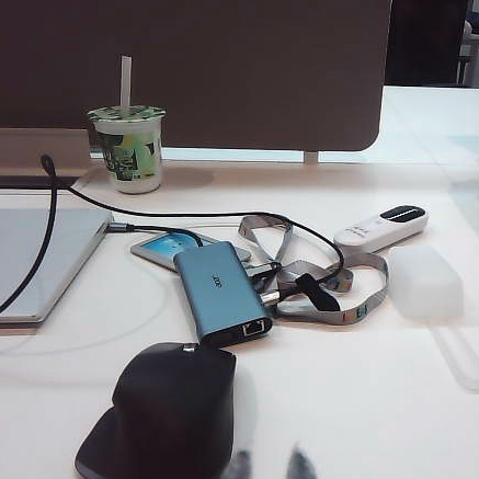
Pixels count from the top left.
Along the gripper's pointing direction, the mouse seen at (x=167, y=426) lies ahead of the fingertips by 0.110 m.
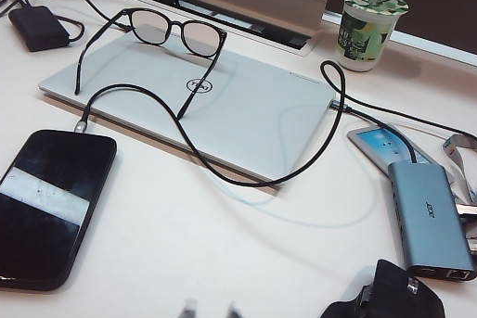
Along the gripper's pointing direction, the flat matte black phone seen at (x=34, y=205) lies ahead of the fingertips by 0.204 m.
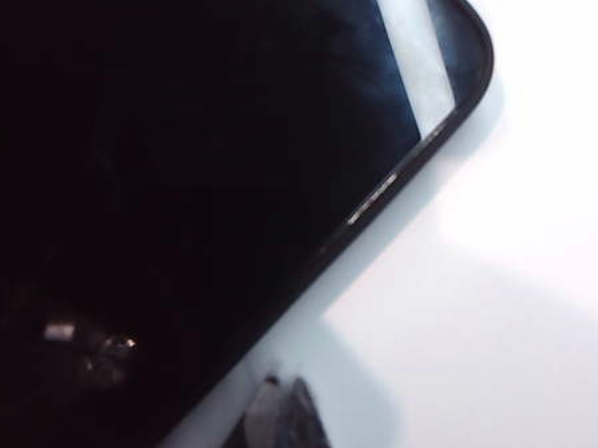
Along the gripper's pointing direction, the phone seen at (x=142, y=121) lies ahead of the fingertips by 0.043 m.
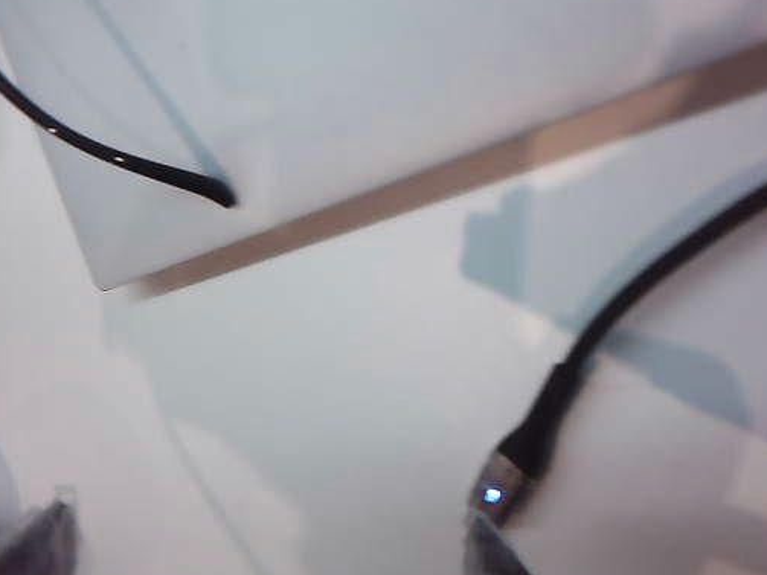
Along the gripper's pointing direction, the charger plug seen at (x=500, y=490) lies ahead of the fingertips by 0.040 m.
